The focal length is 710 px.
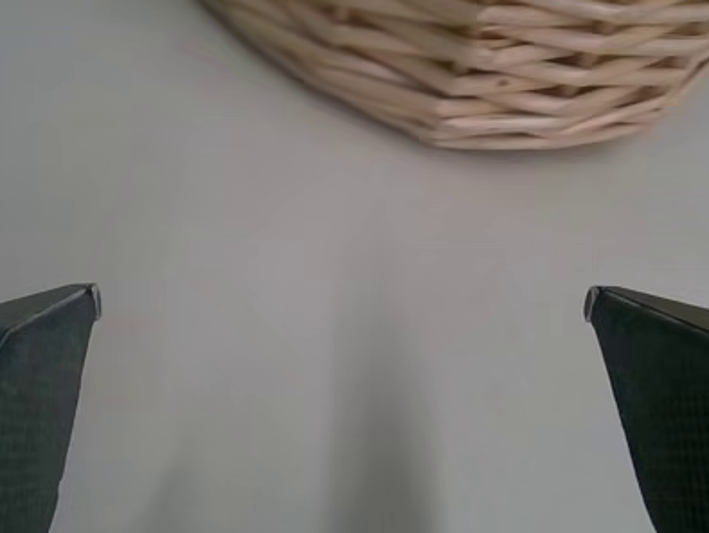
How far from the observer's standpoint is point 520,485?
142mm

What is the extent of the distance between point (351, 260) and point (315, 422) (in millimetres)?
44

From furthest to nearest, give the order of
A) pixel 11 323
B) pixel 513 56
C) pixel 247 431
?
pixel 513 56, pixel 247 431, pixel 11 323

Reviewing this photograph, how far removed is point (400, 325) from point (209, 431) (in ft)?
0.166

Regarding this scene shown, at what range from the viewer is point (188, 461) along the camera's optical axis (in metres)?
0.126

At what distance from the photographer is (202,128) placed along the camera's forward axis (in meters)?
0.184

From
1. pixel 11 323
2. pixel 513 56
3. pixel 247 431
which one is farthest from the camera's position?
pixel 513 56

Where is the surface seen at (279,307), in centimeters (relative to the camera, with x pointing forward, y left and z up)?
(15.6, 1.6, -0.9)

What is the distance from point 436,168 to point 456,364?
63mm

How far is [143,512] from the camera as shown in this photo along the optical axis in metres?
0.118

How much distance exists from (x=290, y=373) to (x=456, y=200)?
73 millimetres

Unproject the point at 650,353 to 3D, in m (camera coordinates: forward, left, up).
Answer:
(0.090, -0.036, -0.011)

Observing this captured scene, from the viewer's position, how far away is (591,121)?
21.2 cm

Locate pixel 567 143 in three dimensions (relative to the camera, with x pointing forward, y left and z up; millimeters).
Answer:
(213, -62, 36)

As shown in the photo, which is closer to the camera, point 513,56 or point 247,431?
point 247,431

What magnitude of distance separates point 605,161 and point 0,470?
0.644 feet

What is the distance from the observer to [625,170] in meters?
0.220

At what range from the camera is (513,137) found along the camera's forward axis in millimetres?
206

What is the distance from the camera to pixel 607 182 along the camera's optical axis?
0.700 feet

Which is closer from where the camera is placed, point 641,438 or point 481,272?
point 641,438

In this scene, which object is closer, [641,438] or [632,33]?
[641,438]

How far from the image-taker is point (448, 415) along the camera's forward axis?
0.149m

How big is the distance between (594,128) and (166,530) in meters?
0.164
